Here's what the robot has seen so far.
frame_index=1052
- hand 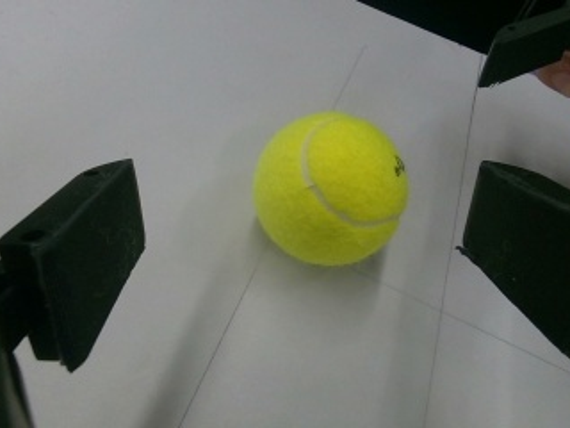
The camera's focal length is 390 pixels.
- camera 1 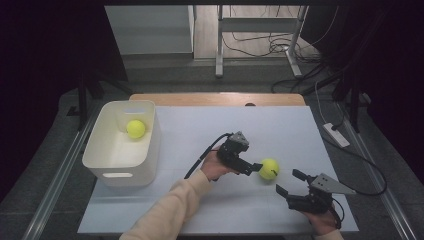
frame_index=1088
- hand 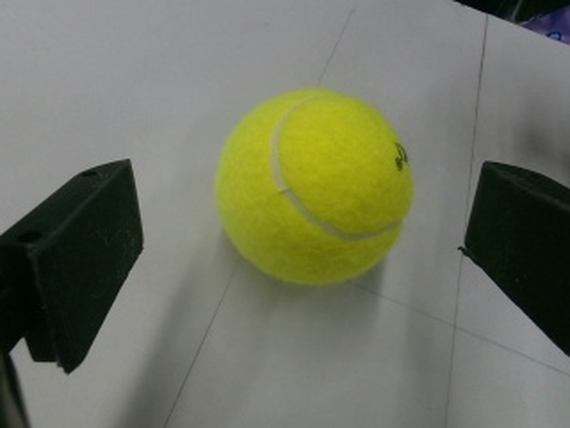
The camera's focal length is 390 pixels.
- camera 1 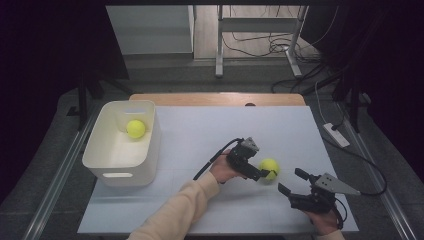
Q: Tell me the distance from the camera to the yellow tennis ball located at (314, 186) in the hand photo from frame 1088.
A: 4.2 in
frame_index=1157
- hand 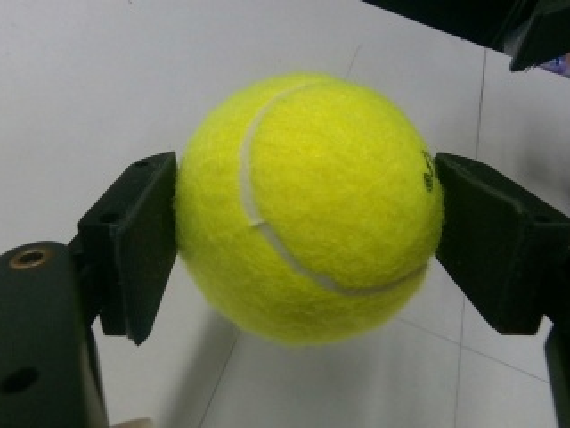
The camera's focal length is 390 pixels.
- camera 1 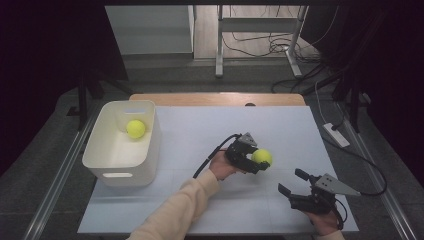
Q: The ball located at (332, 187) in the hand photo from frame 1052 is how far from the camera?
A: 5.6 in
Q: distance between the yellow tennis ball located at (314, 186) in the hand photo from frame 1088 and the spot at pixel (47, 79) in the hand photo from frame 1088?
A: 5.9 in
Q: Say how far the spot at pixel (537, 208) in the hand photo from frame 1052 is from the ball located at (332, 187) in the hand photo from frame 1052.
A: 2.9 in
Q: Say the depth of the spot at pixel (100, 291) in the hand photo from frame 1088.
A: 3.1 in
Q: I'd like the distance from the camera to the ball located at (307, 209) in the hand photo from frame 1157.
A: 2.6 in
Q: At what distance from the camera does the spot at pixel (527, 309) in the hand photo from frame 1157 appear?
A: 3.1 in
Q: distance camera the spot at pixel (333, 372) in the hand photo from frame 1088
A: 5.5 in
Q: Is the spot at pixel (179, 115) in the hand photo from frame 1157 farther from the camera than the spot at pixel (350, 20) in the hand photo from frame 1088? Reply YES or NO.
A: NO
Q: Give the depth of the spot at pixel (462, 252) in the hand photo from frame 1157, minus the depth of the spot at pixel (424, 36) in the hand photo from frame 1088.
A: -7.1 in
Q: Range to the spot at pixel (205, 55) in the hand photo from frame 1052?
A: 10.0 in
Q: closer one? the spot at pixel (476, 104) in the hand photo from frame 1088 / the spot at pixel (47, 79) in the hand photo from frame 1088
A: The spot at pixel (47, 79) in the hand photo from frame 1088
